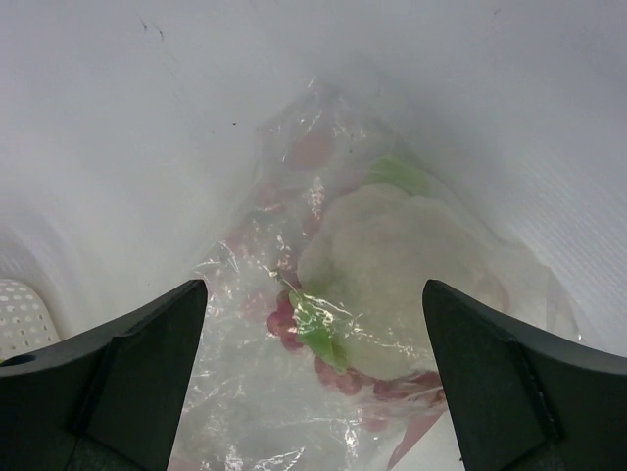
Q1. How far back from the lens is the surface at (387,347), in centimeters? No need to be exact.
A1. roughly 23 cm

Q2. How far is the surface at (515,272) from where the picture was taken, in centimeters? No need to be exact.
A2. roughly 25 cm

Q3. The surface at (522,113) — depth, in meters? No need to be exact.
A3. roughly 0.24 m

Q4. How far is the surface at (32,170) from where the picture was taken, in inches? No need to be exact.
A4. roughly 15 in

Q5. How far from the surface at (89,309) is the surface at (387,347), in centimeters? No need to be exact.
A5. roughly 29 cm

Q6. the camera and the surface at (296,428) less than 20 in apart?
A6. yes

